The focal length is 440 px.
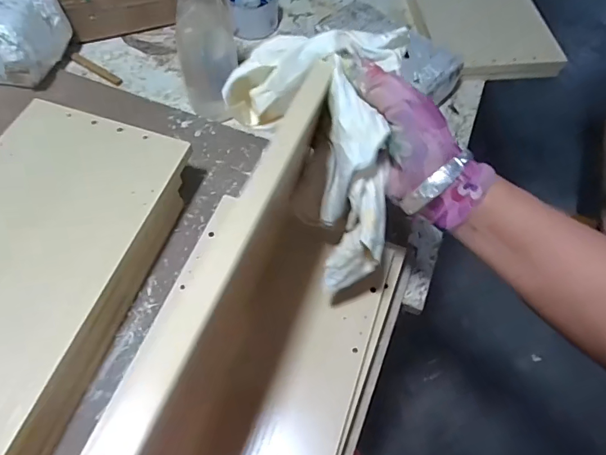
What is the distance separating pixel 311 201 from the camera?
389 millimetres

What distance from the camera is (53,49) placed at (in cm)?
61.7

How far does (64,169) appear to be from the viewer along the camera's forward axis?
477mm

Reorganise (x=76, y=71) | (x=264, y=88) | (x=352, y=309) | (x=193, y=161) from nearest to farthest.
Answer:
(x=264, y=88) < (x=352, y=309) < (x=193, y=161) < (x=76, y=71)

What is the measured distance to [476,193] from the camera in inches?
11.76

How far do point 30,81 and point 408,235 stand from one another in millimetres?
542

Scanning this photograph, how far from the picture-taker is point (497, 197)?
11.74 inches

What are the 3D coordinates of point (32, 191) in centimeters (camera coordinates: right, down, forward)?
(-28.4, -3.8, 45.7)

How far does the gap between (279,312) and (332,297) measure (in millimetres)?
54

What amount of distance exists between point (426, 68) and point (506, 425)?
113.4 cm

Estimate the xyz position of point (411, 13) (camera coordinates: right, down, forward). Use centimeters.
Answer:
(19.4, -38.1, 77.7)

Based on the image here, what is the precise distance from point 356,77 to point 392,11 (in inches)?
22.27

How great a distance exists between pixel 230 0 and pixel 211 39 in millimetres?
240

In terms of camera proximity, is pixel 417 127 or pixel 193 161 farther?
pixel 193 161

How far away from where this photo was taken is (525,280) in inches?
12.22

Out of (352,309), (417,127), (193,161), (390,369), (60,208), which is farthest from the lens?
(390,369)

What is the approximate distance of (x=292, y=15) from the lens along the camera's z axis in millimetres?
768

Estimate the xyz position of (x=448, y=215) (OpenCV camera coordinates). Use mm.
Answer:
(105, -9, 314)

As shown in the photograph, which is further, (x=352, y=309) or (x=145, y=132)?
(x=145, y=132)

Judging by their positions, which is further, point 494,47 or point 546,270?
point 494,47

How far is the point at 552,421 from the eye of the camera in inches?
47.03

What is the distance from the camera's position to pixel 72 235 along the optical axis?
46.0cm

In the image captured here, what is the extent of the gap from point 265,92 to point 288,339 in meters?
0.230
